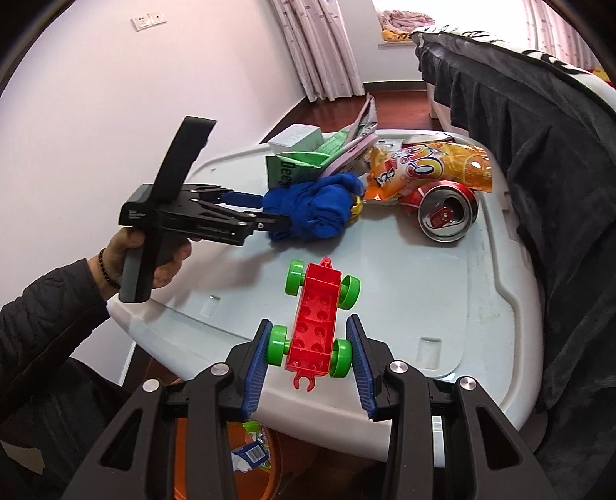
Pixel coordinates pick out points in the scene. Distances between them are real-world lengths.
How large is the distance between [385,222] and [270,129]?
1347 mm

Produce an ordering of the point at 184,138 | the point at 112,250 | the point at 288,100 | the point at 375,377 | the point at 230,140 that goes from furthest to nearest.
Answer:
the point at 288,100 → the point at 230,140 → the point at 112,250 → the point at 184,138 → the point at 375,377

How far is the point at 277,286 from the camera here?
23.9cm

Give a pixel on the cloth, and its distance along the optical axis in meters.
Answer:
(315,207), 0.222 meters

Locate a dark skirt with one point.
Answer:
(539,154)

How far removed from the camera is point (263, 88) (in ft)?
3.722

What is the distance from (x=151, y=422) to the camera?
46mm

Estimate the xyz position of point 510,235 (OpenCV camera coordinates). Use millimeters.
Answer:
(210, -33, 180)

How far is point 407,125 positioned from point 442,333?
52.23 inches

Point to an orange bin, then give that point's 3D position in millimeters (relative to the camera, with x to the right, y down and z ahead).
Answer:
(246, 461), at (-126, 382, 331)

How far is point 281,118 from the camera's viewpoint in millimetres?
1360

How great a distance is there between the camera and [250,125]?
110.6 centimetres

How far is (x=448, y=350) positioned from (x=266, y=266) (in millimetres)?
200

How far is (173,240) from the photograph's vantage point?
209mm

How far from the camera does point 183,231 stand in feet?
0.578

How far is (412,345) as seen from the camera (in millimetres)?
165

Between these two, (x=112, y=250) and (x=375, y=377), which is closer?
(x=375, y=377)

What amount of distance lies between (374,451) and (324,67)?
2.082 meters

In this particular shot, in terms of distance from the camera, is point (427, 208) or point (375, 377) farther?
point (427, 208)

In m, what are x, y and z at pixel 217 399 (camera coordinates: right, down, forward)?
(-0.030, 0.042, 0.062)
